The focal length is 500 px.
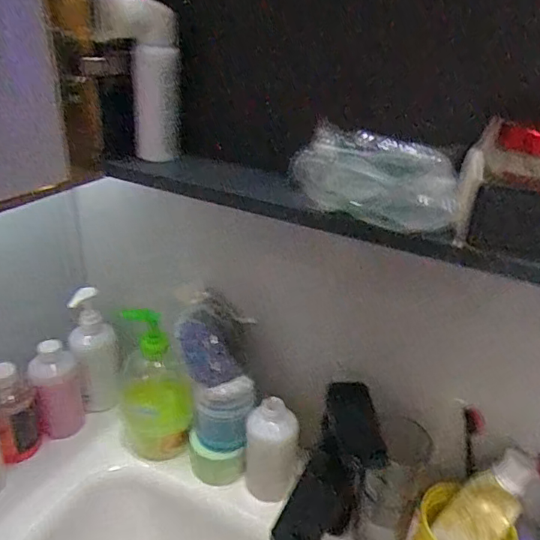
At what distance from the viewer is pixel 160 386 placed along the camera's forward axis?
609 mm

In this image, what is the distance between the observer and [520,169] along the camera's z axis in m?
0.326

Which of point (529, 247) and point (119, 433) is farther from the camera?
point (119, 433)

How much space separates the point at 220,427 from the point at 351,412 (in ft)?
0.516

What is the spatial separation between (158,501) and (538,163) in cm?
54.9

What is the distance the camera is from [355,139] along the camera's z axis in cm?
36.3

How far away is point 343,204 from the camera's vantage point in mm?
372

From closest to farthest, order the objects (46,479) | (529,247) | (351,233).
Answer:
(529,247) < (351,233) < (46,479)

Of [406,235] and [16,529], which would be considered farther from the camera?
[16,529]

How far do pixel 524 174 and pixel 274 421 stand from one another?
35.2 cm

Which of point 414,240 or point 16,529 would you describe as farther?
point 16,529

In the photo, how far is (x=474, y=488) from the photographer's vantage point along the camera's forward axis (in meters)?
0.480

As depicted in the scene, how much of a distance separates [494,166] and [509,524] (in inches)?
14.05

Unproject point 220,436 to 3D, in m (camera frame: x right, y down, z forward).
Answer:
(-0.057, 0.191, 0.575)

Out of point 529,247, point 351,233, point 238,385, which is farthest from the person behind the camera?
point 238,385

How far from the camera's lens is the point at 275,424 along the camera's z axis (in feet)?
1.784

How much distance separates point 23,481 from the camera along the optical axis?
601 mm

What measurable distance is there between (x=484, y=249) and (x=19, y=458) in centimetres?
57.4

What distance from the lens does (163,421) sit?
61.2cm

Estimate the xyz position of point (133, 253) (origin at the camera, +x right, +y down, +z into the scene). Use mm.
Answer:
(-153, -19, 564)

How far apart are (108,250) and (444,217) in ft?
1.216

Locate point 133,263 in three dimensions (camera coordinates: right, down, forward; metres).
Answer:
(-0.157, -0.007, 0.577)

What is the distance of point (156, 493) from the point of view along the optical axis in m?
0.612
